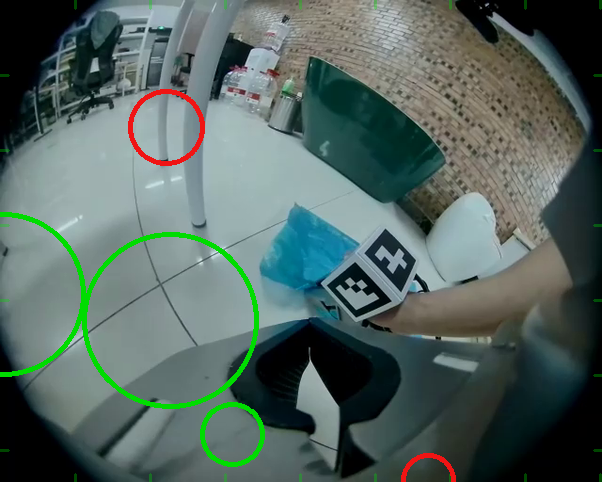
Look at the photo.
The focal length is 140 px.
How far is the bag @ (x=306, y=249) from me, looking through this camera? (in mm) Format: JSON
{"estimate_mm": 341}

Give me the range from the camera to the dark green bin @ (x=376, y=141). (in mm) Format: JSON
{"estimate_mm": 626}

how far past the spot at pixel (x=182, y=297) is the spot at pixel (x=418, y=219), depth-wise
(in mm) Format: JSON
{"estimate_mm": 908}

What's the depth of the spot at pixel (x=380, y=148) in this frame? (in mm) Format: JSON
{"estimate_mm": 638}

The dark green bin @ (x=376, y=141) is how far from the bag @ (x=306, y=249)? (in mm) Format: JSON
{"estimate_mm": 751}

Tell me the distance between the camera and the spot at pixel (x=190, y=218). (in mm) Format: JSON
{"estimate_mm": 264}

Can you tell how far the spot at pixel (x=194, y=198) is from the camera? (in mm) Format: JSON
{"estimate_mm": 204}

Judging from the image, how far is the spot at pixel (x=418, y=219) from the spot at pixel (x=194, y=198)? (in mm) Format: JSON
{"estimate_mm": 1540}

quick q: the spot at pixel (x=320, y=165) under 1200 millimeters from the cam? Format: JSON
{"estimate": true}

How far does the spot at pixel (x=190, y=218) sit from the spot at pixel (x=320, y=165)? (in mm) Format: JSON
{"estimate_mm": 788}

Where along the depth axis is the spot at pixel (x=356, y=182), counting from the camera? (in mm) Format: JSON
{"estimate_mm": 848}

